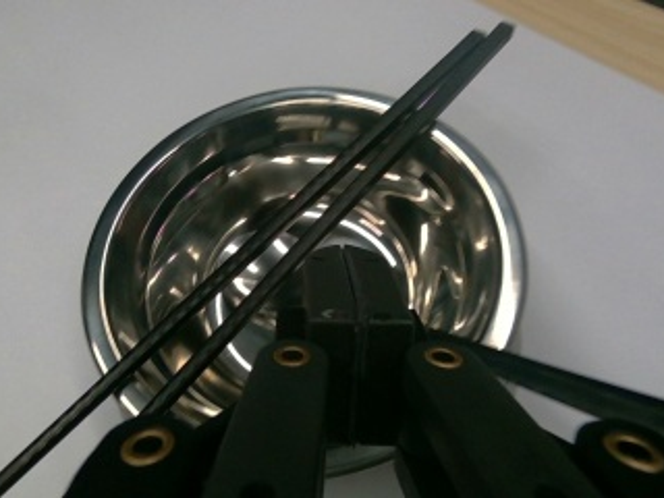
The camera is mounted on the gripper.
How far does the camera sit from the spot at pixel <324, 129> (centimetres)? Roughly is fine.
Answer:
About 18 centimetres
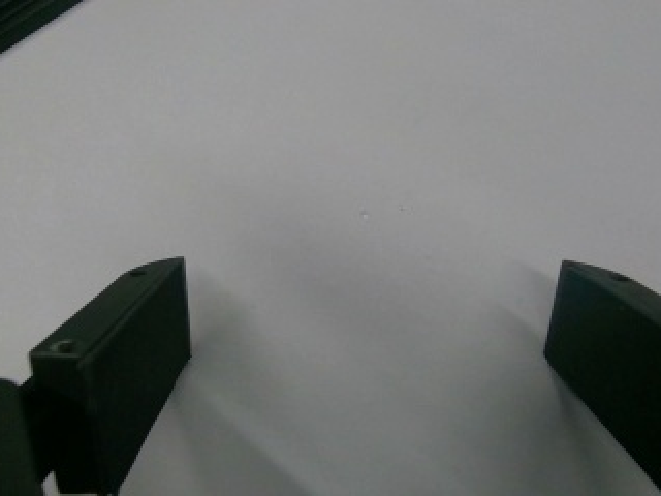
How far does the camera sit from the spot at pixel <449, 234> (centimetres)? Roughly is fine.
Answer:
About 12 centimetres
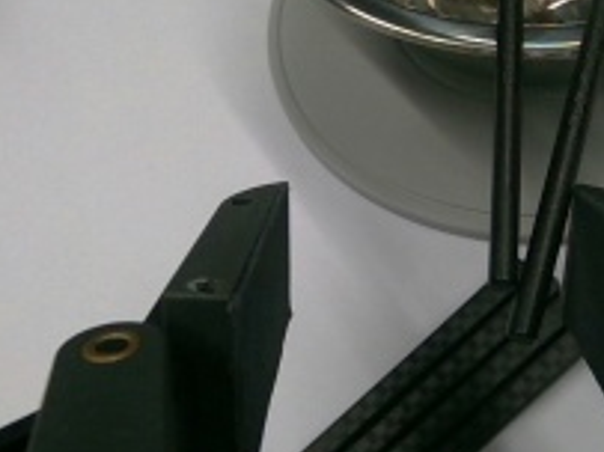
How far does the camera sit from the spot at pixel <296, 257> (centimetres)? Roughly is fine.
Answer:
About 17 centimetres
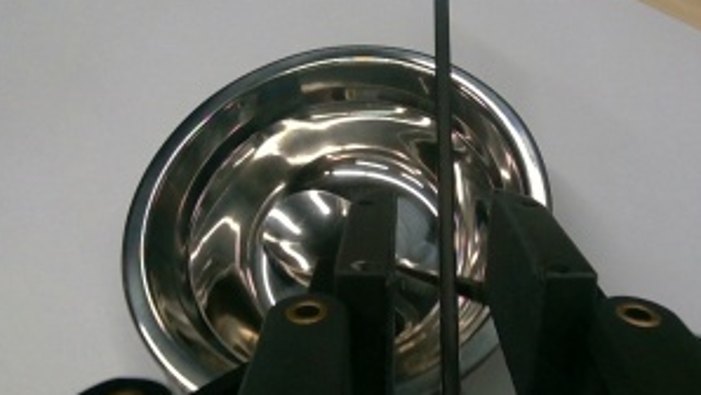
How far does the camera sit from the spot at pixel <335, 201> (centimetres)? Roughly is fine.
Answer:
About 21 centimetres
